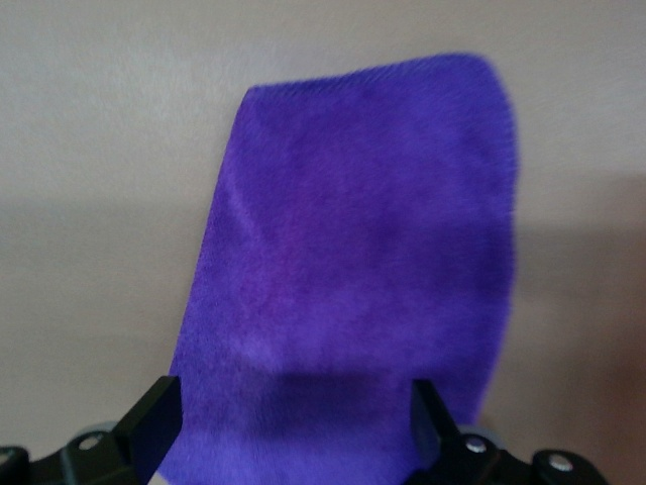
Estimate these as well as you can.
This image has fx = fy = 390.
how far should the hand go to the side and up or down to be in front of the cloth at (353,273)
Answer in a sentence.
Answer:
In the plane normal to the approach direction, the tool must move to align with the cloth at (353,273) by 2.4 cm right and 4.4 cm up.
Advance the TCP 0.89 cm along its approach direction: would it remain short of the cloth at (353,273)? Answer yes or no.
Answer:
yes
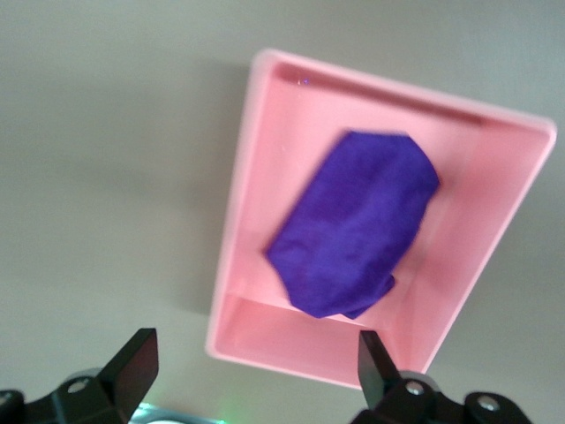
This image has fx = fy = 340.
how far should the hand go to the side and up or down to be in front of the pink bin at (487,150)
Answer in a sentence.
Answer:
In the plane normal to the approach direction, the tool must move to align with the pink bin at (487,150) by 22.2 cm right and 10.2 cm up.
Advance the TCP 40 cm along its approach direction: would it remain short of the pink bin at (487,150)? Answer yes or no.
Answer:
no
